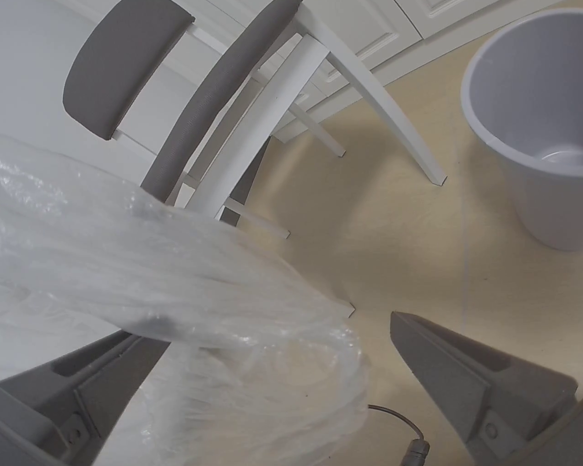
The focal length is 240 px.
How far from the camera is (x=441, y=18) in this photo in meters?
0.425

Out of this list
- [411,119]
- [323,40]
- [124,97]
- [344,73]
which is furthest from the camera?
[411,119]

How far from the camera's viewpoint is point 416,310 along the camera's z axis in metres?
0.390

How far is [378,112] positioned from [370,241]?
11.38 inches

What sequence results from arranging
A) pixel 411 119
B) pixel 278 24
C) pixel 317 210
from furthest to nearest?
pixel 317 210 → pixel 411 119 → pixel 278 24

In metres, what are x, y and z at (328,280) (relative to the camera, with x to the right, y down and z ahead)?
(0.090, 0.117, 0.582)

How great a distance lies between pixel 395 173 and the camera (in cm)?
54.8

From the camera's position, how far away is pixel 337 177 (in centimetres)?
72.2

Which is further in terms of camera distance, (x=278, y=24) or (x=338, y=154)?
(x=338, y=154)

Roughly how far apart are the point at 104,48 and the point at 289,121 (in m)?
0.784

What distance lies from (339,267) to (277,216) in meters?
0.403

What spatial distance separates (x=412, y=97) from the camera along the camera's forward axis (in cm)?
58.7

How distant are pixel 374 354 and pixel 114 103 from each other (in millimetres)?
783

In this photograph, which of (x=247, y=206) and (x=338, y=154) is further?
(x=247, y=206)

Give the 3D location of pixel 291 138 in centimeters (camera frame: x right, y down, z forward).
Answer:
(0.4, -47.0, 112.8)

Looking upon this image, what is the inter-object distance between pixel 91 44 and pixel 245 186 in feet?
3.140

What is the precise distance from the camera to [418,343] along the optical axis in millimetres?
75

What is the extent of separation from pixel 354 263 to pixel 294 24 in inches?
18.67

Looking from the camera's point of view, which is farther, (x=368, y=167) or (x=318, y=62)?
(x=368, y=167)

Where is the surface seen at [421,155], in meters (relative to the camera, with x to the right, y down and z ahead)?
(0.235, -0.133, 0.383)

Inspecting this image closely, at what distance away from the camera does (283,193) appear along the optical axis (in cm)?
95.0

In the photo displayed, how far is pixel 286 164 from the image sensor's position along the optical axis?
1.054 m

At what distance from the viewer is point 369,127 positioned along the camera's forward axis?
2.278 ft
